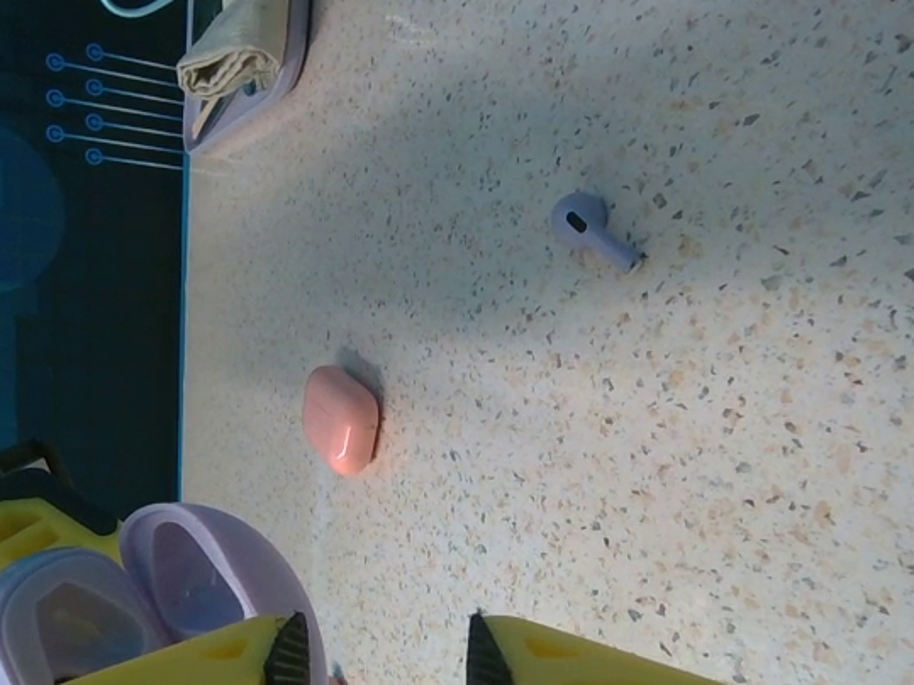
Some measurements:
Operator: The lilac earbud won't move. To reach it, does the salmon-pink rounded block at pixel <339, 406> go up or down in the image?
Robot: up
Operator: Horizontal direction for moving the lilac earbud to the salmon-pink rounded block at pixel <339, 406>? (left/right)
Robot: left
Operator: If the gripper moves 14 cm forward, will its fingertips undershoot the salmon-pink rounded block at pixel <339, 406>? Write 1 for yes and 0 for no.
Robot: 1
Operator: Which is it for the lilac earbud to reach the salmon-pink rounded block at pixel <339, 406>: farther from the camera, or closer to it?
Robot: farther
